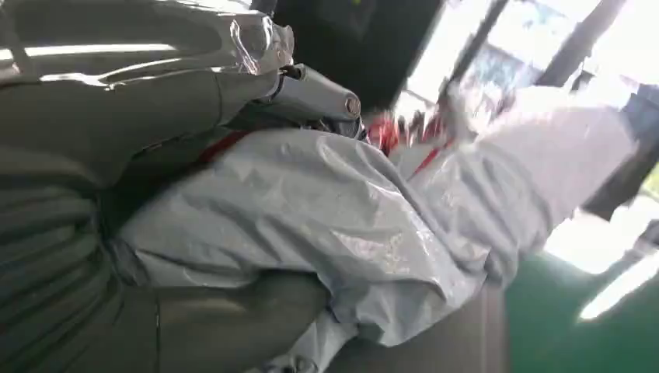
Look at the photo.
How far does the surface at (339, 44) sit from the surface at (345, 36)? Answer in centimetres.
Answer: 0.9 cm
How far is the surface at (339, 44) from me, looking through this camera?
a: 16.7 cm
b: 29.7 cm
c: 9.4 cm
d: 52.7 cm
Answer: b
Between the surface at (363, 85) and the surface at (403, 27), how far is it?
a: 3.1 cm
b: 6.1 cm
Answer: b
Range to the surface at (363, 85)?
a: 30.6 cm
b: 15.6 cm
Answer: a
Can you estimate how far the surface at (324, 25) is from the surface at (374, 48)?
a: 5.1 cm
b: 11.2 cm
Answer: a
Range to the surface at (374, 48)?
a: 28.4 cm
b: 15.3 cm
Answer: a
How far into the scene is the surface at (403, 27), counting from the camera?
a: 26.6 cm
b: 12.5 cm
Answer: a
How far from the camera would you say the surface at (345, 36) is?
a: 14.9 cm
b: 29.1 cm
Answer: b
